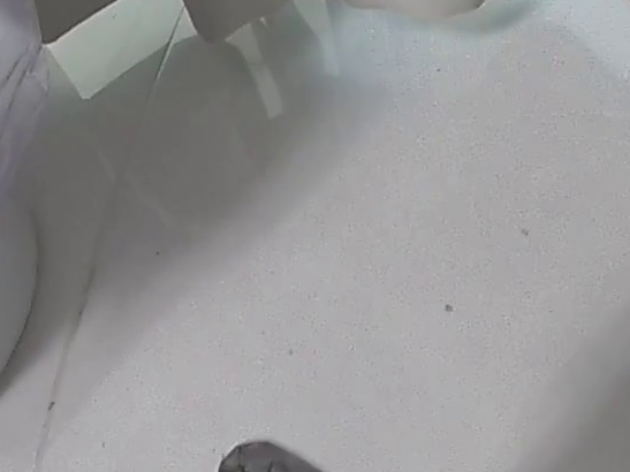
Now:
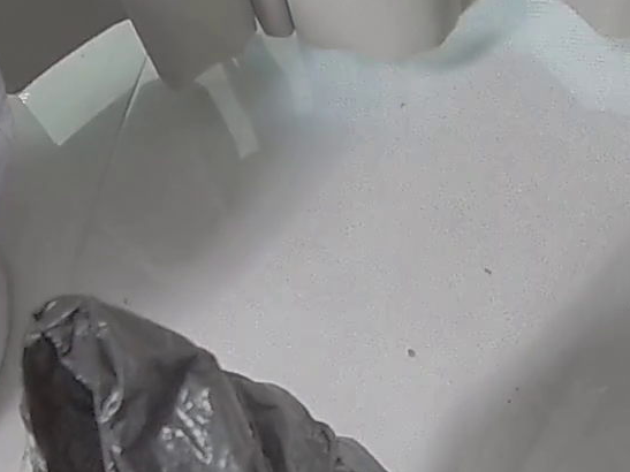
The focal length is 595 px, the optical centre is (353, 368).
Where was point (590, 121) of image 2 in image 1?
[624, 92]
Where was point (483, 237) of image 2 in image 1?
[519, 201]
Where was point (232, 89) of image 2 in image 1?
[260, 51]
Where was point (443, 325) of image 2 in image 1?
[480, 285]
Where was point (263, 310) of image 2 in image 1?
[300, 262]
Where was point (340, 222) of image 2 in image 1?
[376, 182]
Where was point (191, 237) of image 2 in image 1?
[224, 194]
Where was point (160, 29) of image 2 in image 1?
out of view
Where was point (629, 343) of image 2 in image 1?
out of view
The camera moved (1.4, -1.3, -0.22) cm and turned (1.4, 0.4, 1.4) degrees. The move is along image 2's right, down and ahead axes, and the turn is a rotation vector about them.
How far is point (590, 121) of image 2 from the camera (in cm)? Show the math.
Match in image 1: (624, 92)
Lens distortion: too large to triangulate
Depth by eye ~ 31.1 cm
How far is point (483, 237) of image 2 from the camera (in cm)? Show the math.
Match in image 1: (519, 201)
Lens distortion: too large to triangulate
Depth by eye ~ 28.9 cm
